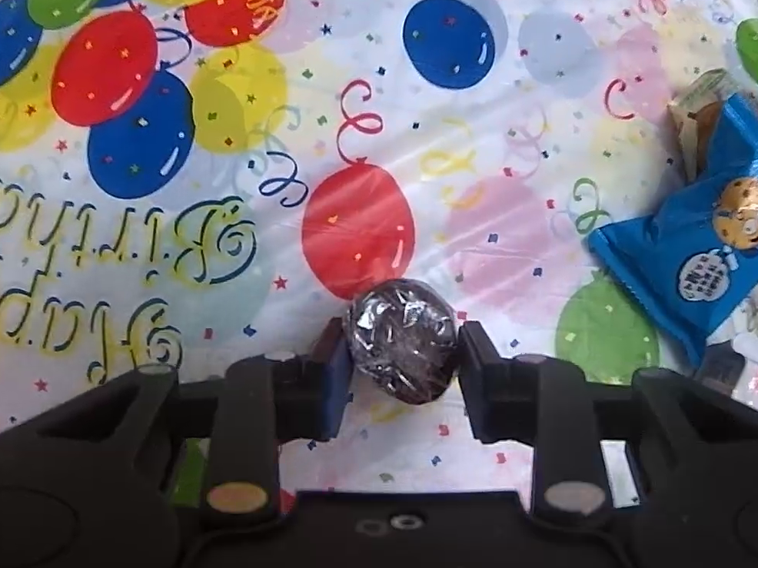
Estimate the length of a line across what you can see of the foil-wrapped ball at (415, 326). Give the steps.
Real size ≈ 2.9 cm
Opposite edges: (371, 378), (440, 297)
Size in the image = sqrt((440 - 371)^2 + (378 - 297)^2) = 106 px
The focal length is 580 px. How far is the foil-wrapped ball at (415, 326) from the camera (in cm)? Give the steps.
Depth = focal length * real size / size in the image = 580 * 2.9 / 106 = 15.9 cm
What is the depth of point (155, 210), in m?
0.187
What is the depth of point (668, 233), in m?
0.194
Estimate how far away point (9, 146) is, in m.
0.182
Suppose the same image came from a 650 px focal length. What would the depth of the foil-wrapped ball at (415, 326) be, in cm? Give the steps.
Depth = focal length * real size / size in the image = 650 * 2.9 / 106 = 17.8 cm
